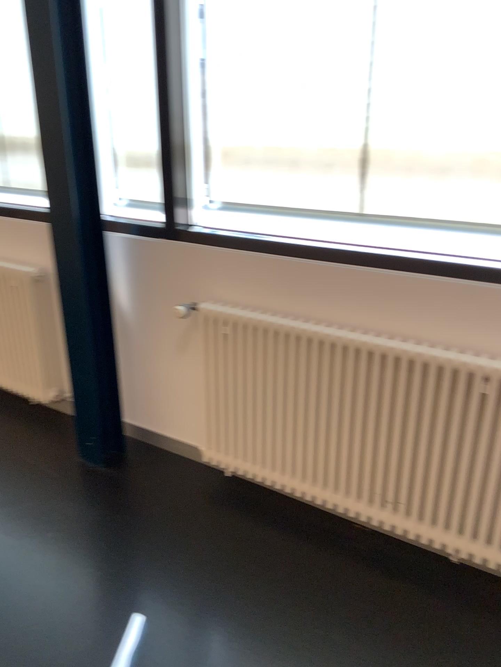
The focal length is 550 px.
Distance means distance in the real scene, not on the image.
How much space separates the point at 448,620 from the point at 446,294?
1.07 m

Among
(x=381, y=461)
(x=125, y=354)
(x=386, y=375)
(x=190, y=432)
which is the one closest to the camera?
(x=386, y=375)

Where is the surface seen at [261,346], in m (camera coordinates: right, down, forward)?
(0.04, 0.08, 2.10)

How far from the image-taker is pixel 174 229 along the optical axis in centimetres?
231

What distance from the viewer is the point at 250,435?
7.42 ft

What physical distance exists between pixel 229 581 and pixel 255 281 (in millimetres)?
1098

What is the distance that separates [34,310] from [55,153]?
877 mm

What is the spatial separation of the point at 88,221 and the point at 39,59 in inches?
25.4

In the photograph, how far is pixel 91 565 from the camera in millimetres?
2029

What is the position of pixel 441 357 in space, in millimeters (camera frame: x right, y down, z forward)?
(613, 99, 1771)

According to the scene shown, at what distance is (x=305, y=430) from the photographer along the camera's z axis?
6.97 ft

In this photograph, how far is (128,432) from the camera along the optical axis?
2.83 m

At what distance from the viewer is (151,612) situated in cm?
184

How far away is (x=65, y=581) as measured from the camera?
1960 millimetres

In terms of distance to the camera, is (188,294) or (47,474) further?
(47,474)

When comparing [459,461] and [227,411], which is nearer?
[459,461]

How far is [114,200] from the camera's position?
2.38 metres

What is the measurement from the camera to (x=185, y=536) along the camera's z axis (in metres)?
2.17

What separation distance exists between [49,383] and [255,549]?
4.53ft

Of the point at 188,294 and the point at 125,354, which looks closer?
the point at 188,294

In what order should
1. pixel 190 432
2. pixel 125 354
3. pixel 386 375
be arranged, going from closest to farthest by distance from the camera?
pixel 386 375 → pixel 190 432 → pixel 125 354

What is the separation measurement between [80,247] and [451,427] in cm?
168

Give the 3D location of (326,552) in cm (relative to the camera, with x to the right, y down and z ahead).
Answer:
(29, 86, 210)
